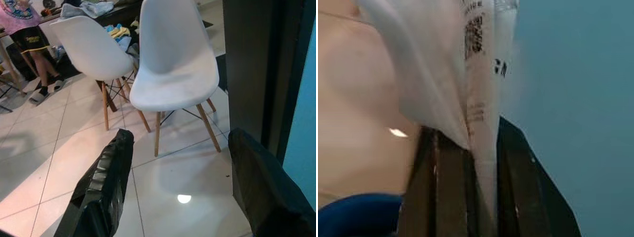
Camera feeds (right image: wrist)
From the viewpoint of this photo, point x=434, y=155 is 7.8 cm away.
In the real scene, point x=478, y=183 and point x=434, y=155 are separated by 1.0 cm, point to point.
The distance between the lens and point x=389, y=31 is 9.0 cm.
